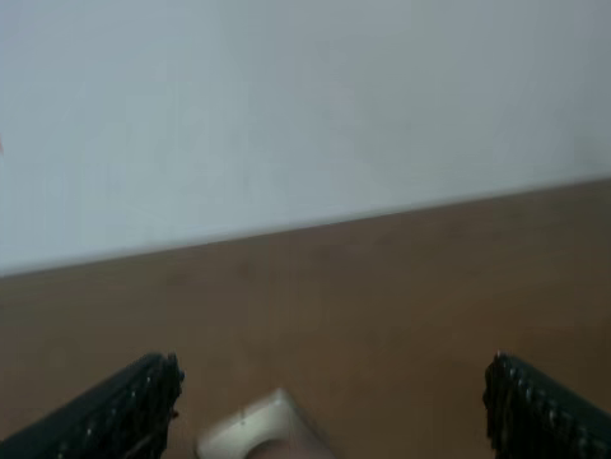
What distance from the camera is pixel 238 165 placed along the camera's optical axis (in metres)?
0.60

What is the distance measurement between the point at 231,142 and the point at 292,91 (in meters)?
0.11

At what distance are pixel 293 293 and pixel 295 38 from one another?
1.110ft

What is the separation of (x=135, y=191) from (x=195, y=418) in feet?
1.17

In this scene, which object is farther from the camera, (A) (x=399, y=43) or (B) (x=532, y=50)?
(B) (x=532, y=50)

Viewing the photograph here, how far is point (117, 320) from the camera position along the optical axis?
0.45 meters

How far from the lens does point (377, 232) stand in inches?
23.96

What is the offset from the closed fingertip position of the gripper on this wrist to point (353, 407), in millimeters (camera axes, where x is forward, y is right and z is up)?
(228, 32, -106)

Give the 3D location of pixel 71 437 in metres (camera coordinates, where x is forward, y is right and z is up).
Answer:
(0.064, -0.035, -0.031)

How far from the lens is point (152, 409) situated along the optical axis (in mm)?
90

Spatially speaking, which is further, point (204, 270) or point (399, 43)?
point (399, 43)

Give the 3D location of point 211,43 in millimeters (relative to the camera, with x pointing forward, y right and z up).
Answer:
(534, -118, 236)

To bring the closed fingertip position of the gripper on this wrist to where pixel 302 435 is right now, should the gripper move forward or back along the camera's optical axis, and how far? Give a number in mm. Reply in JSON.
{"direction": "forward", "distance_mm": 209}

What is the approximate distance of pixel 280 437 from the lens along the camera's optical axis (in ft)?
0.99

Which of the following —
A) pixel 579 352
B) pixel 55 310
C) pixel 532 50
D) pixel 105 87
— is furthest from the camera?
pixel 532 50

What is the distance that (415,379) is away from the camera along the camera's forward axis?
1.127ft

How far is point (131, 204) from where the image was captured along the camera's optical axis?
1.926ft

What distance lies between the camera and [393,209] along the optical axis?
68.3 cm

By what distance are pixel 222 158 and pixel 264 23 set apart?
0.612 feet

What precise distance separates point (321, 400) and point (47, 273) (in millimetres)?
426

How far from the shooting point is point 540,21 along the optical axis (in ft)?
2.07

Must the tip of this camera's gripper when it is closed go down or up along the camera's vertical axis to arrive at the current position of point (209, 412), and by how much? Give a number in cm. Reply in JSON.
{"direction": "down", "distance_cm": 11.0}

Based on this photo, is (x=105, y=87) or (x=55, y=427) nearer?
(x=55, y=427)

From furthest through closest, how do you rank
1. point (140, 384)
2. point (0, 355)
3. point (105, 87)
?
point (105, 87) → point (0, 355) → point (140, 384)

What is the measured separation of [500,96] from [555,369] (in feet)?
1.59

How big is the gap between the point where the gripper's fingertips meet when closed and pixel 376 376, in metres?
0.28

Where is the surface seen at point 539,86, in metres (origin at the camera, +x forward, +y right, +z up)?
(0.676, 0.399, 0.245)
